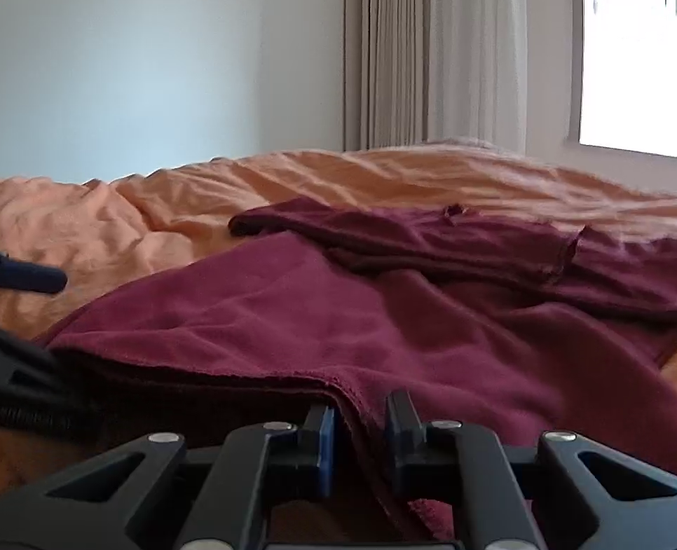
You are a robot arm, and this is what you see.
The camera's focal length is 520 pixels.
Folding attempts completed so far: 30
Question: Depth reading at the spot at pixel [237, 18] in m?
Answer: 2.27

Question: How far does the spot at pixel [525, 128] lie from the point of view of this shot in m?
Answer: 2.74

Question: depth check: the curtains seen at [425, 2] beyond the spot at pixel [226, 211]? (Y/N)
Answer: Y

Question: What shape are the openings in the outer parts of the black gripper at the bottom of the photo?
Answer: The openings are roughly triangular.

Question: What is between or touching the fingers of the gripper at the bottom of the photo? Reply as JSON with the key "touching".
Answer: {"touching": "edge of a maroon cloth"}

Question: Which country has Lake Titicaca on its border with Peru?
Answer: Bolivia shares Lake Titicaca with Peru.

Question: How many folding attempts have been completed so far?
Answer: 30 attempts

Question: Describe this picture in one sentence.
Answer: A black gripper reaches toward a maroon cloth item spread on rumpled orange bedding, with curtains and a bright window in the background.

